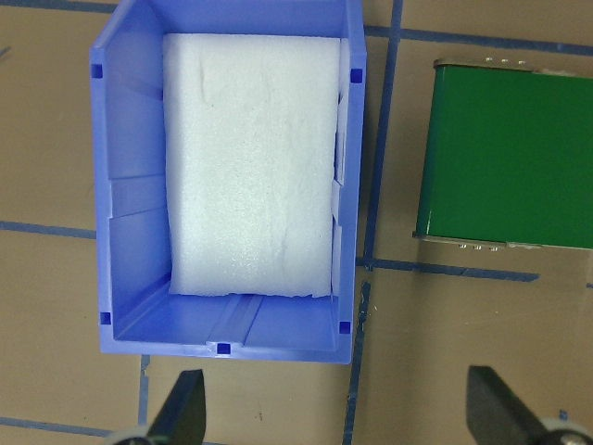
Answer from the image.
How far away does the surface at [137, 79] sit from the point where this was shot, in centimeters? 37.5 centimeters
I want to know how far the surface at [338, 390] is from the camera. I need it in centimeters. 49.2 centimeters
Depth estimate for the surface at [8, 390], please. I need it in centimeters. 50.8 centimeters
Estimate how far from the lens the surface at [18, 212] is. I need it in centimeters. 47.8 centimeters
